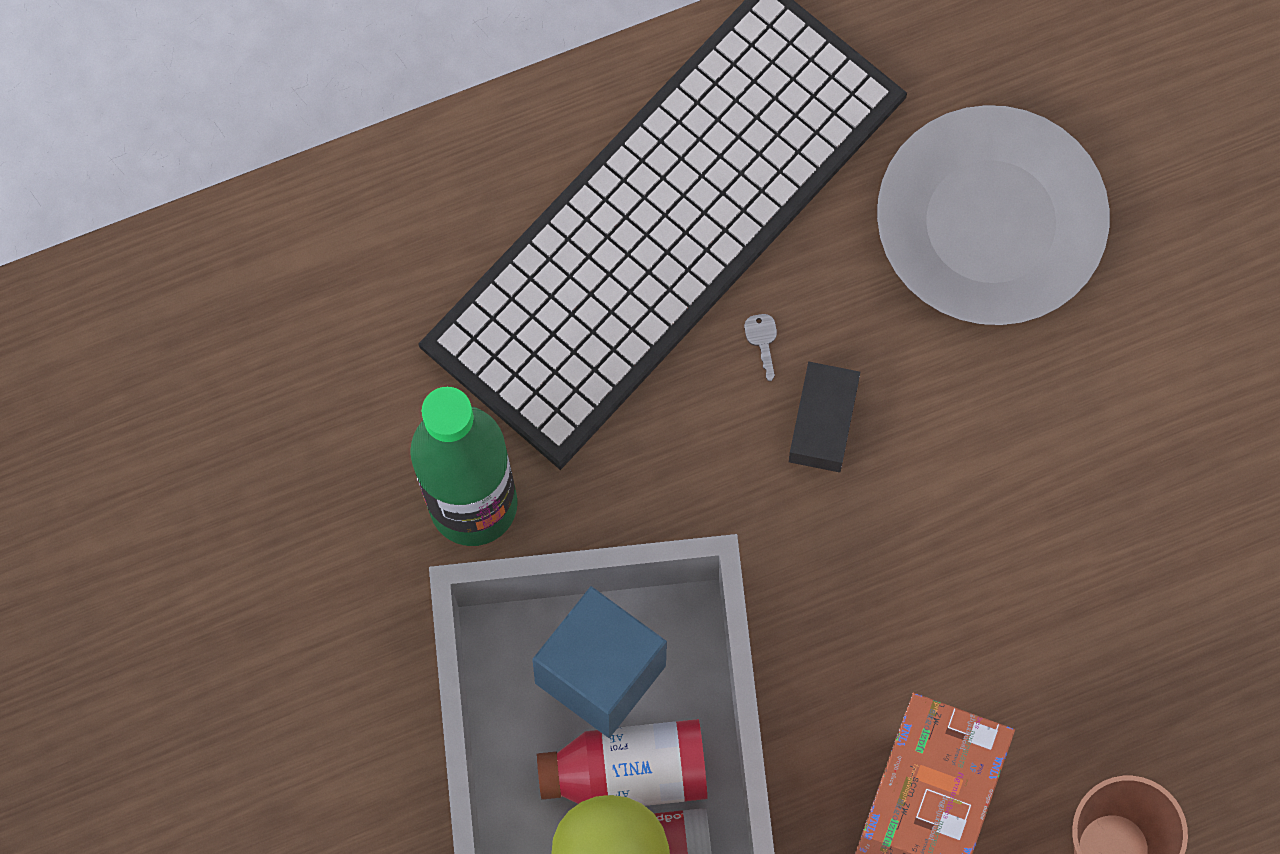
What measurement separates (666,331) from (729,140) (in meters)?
0.143

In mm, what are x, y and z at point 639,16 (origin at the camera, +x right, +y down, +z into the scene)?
(0, -405, 3042)

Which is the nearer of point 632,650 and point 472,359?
point 632,650

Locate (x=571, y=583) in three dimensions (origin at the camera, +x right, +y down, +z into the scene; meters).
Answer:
(-0.045, 0.103, 2.021)

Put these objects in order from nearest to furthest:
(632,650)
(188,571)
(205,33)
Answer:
(632,650)
(188,571)
(205,33)

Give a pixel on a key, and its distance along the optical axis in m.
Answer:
(762,339), 2.099 m

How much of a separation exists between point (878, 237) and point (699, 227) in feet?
0.408

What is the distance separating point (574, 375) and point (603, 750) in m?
0.265

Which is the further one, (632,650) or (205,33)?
(205,33)

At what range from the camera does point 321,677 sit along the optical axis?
6.714 feet

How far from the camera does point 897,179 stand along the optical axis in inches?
83.25

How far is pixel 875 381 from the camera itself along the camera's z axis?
2.094m

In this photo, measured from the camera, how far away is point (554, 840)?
191.7 centimetres

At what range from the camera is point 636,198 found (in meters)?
2.113

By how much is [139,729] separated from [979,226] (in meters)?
0.662

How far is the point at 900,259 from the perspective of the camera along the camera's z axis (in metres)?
2.099

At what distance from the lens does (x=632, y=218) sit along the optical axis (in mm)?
2110

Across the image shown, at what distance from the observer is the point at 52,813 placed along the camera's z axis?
2.026 metres

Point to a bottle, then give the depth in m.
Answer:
(629, 765), 1.972 m
